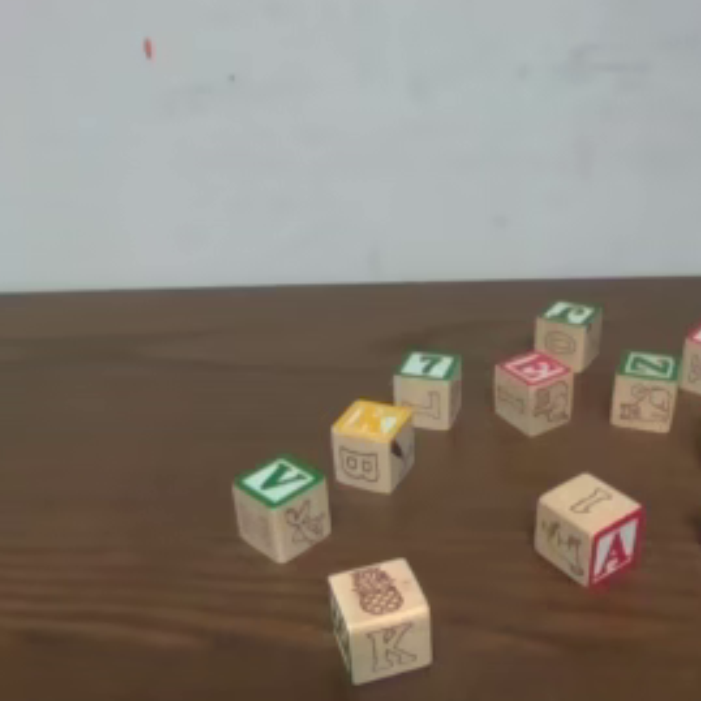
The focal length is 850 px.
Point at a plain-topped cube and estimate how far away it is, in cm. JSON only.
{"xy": [379, 603], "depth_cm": 29.9}
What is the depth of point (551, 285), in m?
0.598
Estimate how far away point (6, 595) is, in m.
0.357
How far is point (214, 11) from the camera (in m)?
0.540
